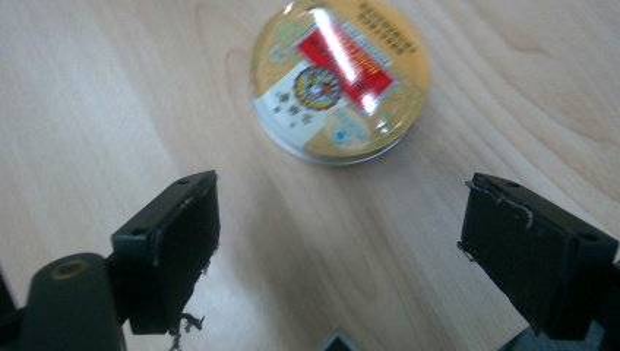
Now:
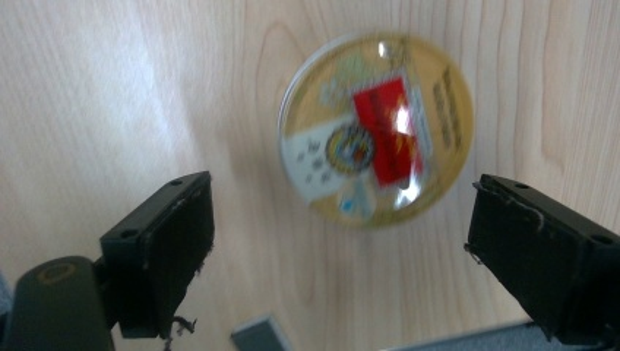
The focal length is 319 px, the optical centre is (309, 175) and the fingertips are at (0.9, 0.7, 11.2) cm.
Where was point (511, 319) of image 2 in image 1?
out of view
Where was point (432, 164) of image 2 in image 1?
[398, 73]
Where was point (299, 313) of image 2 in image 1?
[371, 317]
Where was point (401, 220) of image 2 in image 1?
[399, 129]
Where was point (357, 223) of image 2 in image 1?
[358, 147]
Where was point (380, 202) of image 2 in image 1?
[370, 121]
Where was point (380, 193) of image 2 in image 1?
[365, 114]
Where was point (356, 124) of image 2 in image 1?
[311, 66]
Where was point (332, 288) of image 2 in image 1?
[393, 269]
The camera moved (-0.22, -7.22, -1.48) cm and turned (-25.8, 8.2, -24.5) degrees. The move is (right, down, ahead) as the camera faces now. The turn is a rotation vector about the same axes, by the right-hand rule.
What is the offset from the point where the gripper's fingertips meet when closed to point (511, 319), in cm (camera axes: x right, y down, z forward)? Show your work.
Match in image 1: out of view, so can't triangulate
Depth by eye ≈ 18.6 cm
Right of the camera ≈ 11.9 cm
Down from the camera ≈ 8.5 cm
Offset = (right, down, depth) − fingertips = (11.9, 8.5, 18.6) − (0.9, 0.7, 11.2) = (11.0, 7.8, 7.4) cm
Between the fingers? no
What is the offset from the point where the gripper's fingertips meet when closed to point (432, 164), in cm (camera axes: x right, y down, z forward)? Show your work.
Match in image 1: (398, 73)
Lens distortion: small
Corrected for the turn = (398, 73) rotated by (25.8, -8.2, 24.5) degrees = (443, -58)
Shift in y = -58 − 164 = -222 px
Pixels from centre = -58 − 175 = -233 px
Depth = (focal length × move down − pixels from centre × move ahead) ÷ shift = (319 × (-7.22) − (-233) × (-1.48)) ÷ (-222) = (-2303.18 − 344.84) ÷ (-222) = -2648.02 ÷ (-222) = 11.9 cm
Right of the camera = (x − centre x) × depth ÷ focal length = (432 − 309) × 11.9 ÷ 319 = 4.6 cm
Down from the camera = (y − centre y) × depth ÷ focal length = (164 − 175) × 11.9 ÷ 319 = -0.4 cm
Offset = (right, down, depth) − fingertips = (4.6, -0.4, 11.9) − (0.9, 0.7, 11.2) = (3.7, -1.1, 0.7) cm
Between the fingers? maybe
